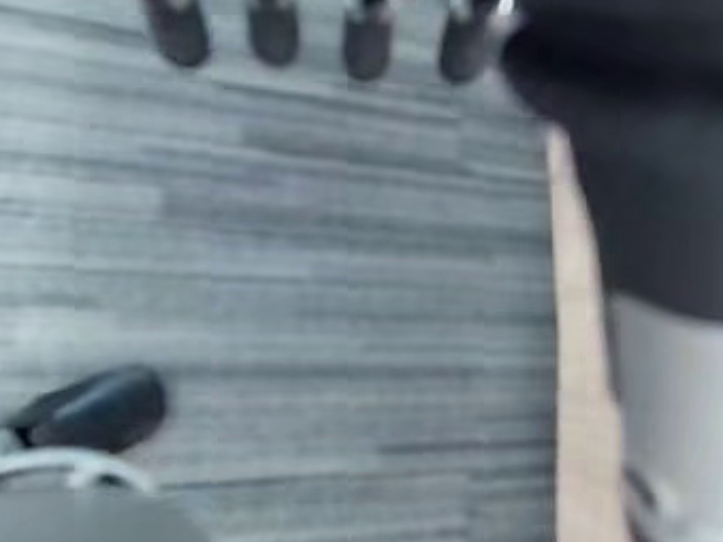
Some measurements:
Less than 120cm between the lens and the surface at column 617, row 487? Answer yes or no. yes
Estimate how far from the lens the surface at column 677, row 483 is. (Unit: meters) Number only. 0.092
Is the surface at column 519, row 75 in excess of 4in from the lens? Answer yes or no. no
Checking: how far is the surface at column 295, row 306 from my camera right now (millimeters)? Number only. 617
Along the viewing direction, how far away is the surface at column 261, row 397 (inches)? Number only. 23.6
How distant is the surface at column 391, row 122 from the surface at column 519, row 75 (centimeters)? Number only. 63.0
